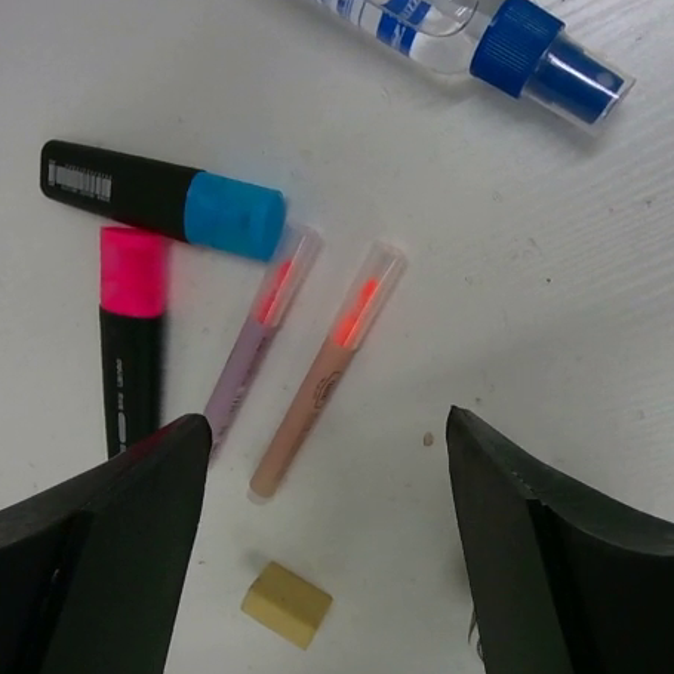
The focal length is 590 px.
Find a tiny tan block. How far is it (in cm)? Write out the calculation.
Position in the image: (280, 600)
Edge pixels: (254, 584), (320, 624)
Span in pixels = sqrt((320 - 254)**2 + (624 - 584)**2) = 77 px
Real span ~ 3.1 cm
Distance = focal length * real span / span in pixels = 590 * 3.1 / 77 = 23.8 cm
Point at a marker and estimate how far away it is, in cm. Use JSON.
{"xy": [382, 270], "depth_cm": 20.1}
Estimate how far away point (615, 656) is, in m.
0.061
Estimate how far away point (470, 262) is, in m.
0.195
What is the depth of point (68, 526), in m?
0.079
